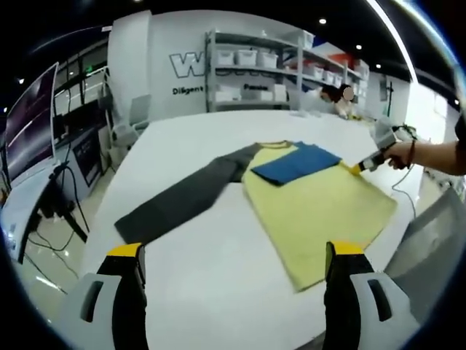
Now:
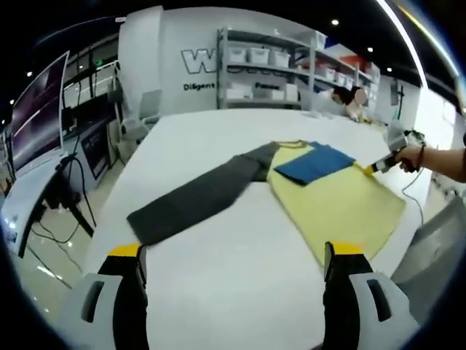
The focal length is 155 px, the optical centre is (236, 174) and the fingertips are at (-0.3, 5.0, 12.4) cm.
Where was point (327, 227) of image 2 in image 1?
[307, 226]
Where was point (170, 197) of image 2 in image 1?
[155, 202]
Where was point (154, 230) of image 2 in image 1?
[141, 234]
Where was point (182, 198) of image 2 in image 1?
[165, 202]
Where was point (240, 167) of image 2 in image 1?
[220, 169]
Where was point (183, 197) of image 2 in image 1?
[166, 201]
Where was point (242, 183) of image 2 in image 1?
[220, 184]
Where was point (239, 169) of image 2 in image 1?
[219, 171]
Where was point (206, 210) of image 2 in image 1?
[186, 213]
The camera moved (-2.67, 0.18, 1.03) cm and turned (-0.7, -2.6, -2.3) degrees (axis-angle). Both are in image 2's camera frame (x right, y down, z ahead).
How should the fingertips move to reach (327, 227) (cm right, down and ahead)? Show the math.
Match in image 1: (307, 226)
Lens distortion: too large to triangulate
Estimated depth ≈ 21.8 cm
Right of the camera ≈ 15.3 cm
Down from the camera ≈ 8.8 cm
From the fingertips = (right, down, depth) - fingertips = (15.3, 8.8, 21.8) - (-0.3, 5.0, 12.4) = (15.6, 3.8, 9.4) cm
If I closed now, would that point be between the fingertips? no
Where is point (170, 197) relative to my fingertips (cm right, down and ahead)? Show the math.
Match in image 1: (155, 202)
Lens distortion: too large to triangulate
Estimated depth ≈ 27.6 cm
Right of the camera ≈ -12.8 cm
Down from the camera ≈ 4.4 cm
From the fingertips = (right, down, depth) - fingertips = (-12.8, 4.4, 27.6) - (-0.3, 5.0, 12.4) = (-12.5, -0.6, 15.2) cm
If I closed now, would that point be between the fingertips? no
